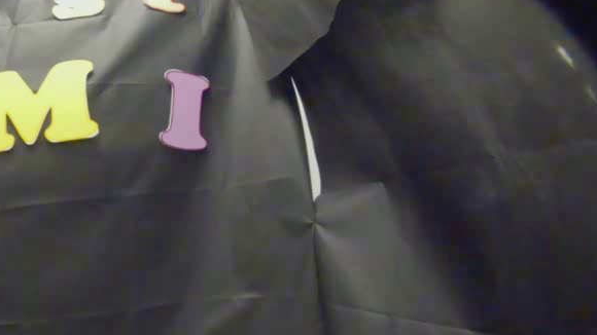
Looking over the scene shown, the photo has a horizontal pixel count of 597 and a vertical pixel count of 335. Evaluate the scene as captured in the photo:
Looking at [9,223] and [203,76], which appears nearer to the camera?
[9,223]

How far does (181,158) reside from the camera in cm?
102.4

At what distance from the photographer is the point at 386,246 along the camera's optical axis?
823 mm

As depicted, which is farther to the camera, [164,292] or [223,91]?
[223,91]

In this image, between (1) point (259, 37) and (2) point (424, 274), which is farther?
(1) point (259, 37)

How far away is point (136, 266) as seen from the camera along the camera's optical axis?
0.88m

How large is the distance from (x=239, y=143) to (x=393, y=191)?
1.817 feet

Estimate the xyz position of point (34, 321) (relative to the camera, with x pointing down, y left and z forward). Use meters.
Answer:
(0.519, 0.781, 0.660)

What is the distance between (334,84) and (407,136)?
0.30 metres

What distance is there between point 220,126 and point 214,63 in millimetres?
293

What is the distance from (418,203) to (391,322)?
348mm

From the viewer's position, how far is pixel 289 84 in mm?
1138

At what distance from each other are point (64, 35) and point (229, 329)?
135.5 cm

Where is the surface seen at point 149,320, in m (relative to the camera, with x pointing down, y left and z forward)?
(0.553, 0.450, 0.863)

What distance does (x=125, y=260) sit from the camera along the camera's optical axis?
86.3 cm

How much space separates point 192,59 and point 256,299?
0.99 meters

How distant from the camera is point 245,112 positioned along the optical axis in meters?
1.12

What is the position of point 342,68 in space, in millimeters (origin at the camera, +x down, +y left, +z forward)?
(-319, -146, 890)

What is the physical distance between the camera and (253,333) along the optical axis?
98.0 cm

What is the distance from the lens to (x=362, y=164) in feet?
2.96

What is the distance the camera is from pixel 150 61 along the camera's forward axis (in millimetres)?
1044
